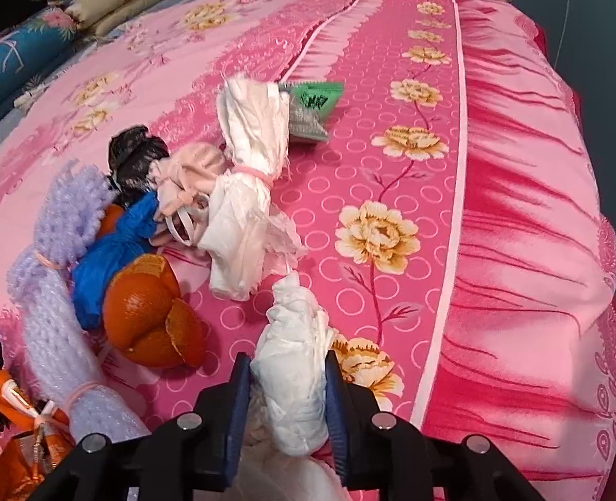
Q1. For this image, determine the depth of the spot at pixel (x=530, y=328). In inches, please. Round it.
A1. 5 in.

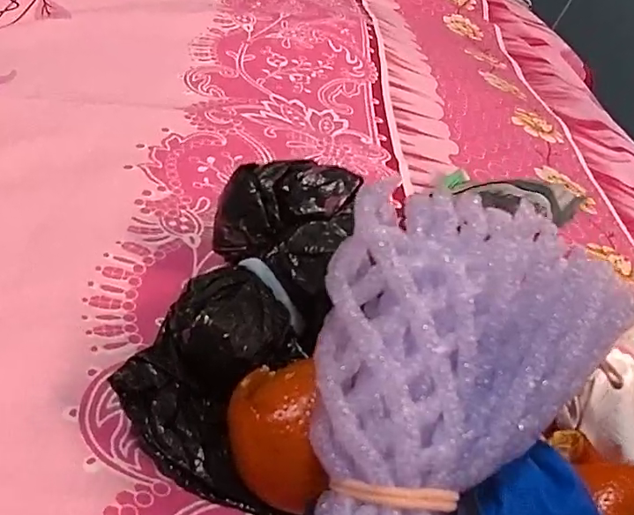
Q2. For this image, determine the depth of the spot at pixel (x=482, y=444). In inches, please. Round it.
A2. 4 in.

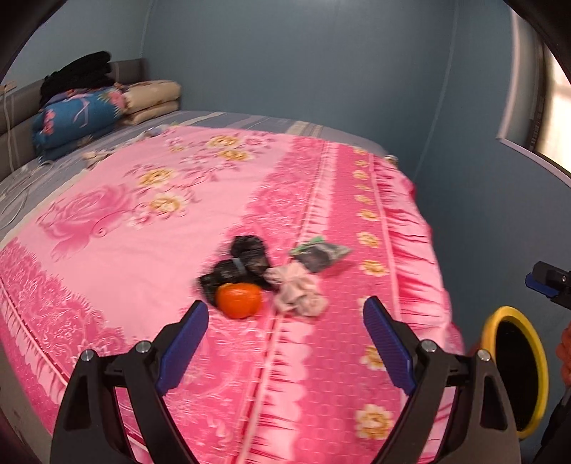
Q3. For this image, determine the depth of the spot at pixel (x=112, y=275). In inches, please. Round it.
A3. 11 in.

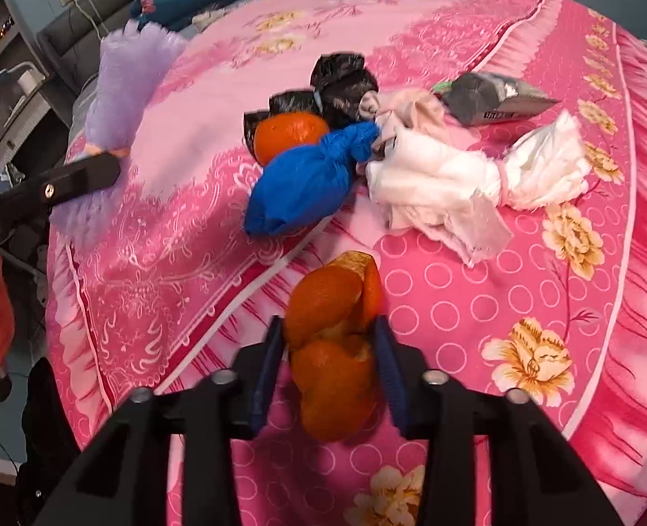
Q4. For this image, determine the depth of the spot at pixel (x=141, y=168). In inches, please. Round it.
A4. 10 in.

